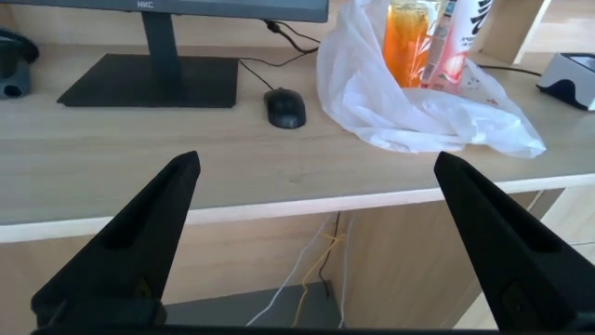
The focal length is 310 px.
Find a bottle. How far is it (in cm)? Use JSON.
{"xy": [414, 14], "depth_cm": 36.7}
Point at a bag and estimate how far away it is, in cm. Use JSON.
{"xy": [410, 120], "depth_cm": 35.8}
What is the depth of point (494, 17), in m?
0.740
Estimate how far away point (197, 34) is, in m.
0.610
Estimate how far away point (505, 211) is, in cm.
9.6
